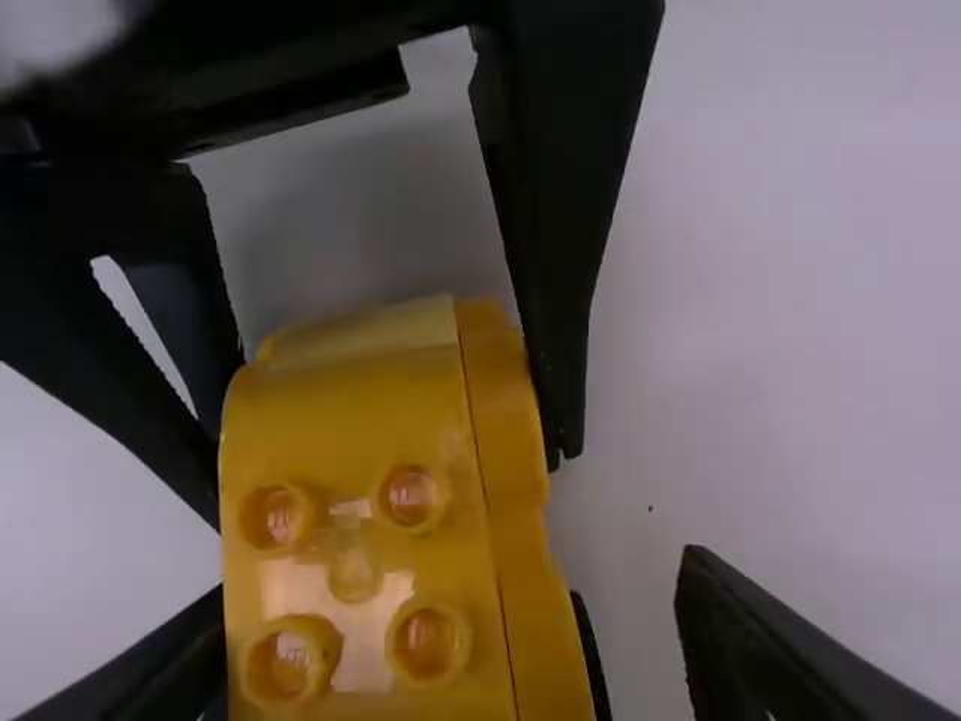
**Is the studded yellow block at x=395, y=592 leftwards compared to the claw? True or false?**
True.

